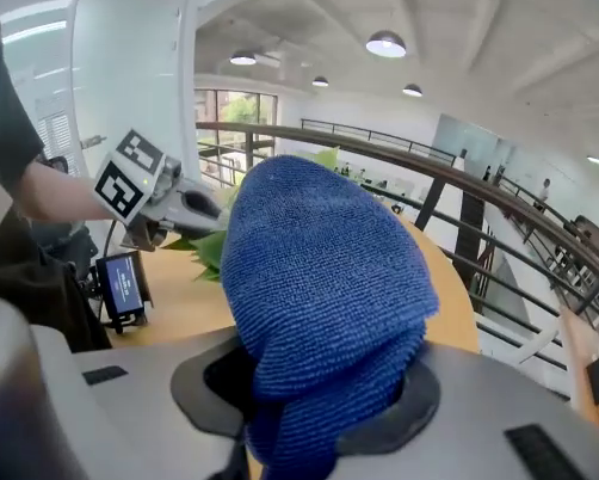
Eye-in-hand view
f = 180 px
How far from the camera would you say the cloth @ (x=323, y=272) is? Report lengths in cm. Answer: 6.9
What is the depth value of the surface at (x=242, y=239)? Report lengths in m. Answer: 0.080
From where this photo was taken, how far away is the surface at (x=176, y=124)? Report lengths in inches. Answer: 52.7
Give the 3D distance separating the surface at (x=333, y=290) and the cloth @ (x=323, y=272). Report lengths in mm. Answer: 8
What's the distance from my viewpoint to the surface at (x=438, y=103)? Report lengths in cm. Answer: 298.2
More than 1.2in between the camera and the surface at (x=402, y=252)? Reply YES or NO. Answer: YES
